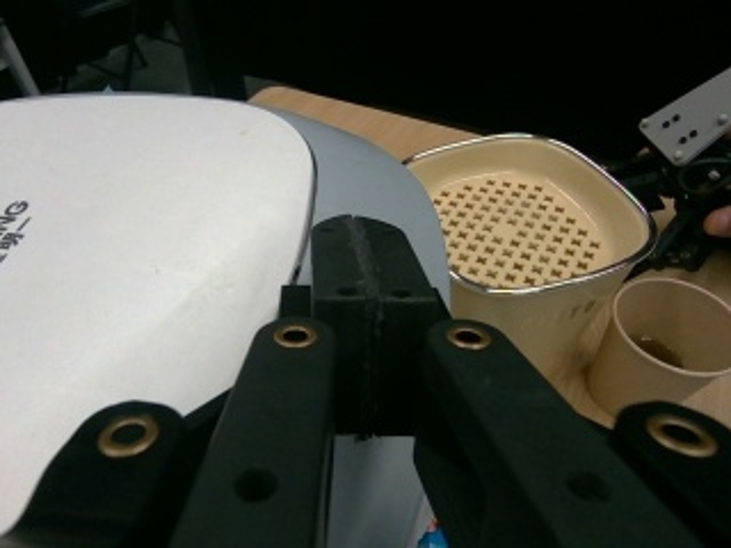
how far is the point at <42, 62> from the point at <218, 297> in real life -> about 239.4 centimeters
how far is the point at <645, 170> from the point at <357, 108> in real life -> about 35.6 centimeters
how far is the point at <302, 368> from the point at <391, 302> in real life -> about 2.2 centimeters
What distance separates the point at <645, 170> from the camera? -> about 45.0 centimeters
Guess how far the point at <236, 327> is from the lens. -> about 9.6 centimeters
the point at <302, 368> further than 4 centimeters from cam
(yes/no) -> yes
